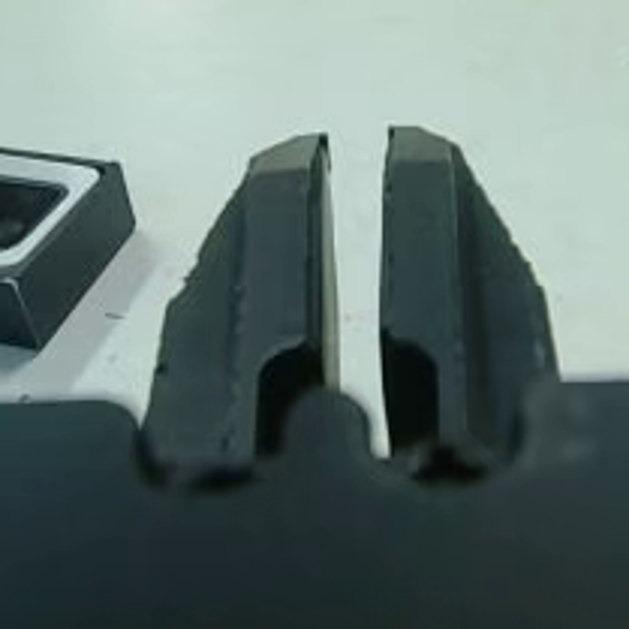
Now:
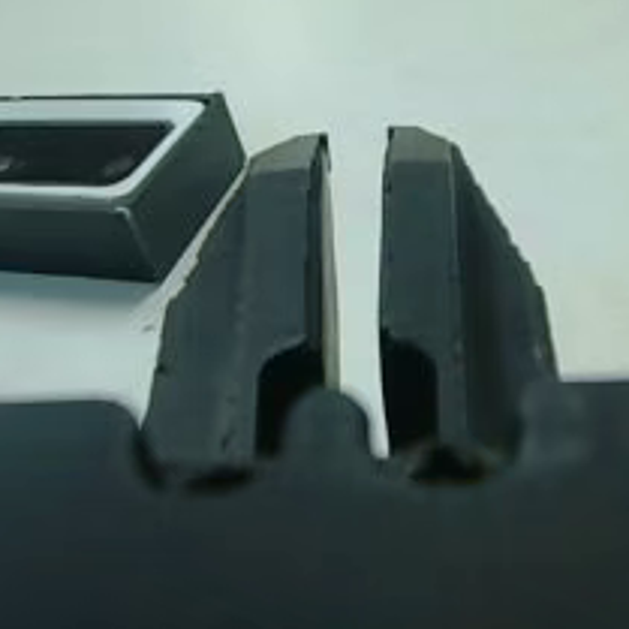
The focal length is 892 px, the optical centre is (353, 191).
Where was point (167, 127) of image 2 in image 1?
[60, 193]
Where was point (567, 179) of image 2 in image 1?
hidden
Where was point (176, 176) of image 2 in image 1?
[66, 247]
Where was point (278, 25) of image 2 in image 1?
[177, 79]
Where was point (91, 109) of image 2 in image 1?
out of view
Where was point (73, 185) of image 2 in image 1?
out of view
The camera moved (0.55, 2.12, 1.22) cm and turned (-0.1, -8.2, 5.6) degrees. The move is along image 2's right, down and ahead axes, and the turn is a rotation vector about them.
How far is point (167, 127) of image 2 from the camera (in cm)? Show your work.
In image 1: (60, 193)
Lens distortion: small
Without the rotation = (60, 193) rotated by (0.1, 8.2, -5.6) degrees = (197, 213)
Parallax in y = 213 - 127 = 86 px
Pixels from centre = 213 - 191 = 22 px
Depth = (focal length * move down - pixels from centre * move ahead) / parallax = (892 * 2.12 - 22 * 1.22) / 86 = (1891.04 - 26.84) / 86 = 1864.2 / 86 = 21.7 cm
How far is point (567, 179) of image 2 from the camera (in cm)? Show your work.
In image 1: hidden, so can't triangulate
Depth by eye: about 20.0 cm
